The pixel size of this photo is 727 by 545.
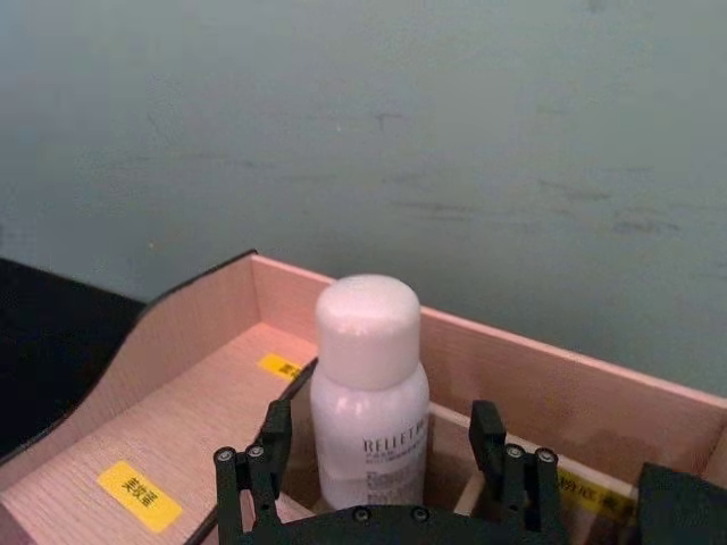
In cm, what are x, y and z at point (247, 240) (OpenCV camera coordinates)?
(-10.3, -3.0, 40.6)

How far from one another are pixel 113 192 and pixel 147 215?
0.05m

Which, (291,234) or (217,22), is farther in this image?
(291,234)

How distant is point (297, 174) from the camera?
13.75 inches

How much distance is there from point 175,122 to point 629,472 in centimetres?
40.2

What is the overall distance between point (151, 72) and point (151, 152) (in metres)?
0.07

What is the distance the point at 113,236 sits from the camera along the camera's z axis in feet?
1.65

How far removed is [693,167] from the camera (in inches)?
9.12

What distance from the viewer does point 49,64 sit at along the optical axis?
42.1 centimetres

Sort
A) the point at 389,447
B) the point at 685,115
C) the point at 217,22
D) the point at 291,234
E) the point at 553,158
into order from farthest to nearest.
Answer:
1. the point at 291,234
2. the point at 217,22
3. the point at 553,158
4. the point at 685,115
5. the point at 389,447

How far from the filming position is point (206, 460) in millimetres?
222

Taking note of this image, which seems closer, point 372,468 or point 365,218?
point 372,468

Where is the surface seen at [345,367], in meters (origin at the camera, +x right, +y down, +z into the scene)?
(-0.005, 0.030, 0.143)

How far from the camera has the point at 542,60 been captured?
240 millimetres

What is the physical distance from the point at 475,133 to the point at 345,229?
0.12 meters

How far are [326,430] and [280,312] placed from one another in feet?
0.53

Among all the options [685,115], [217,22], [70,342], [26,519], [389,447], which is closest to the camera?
[389,447]

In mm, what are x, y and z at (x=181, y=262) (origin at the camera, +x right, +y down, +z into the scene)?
(-187, -10, 465)

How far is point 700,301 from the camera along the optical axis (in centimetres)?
25.9

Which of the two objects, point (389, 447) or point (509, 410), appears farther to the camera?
point (509, 410)

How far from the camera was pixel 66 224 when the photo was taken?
534 mm

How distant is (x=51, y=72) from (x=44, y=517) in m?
0.41

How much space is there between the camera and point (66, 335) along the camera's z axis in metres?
0.47
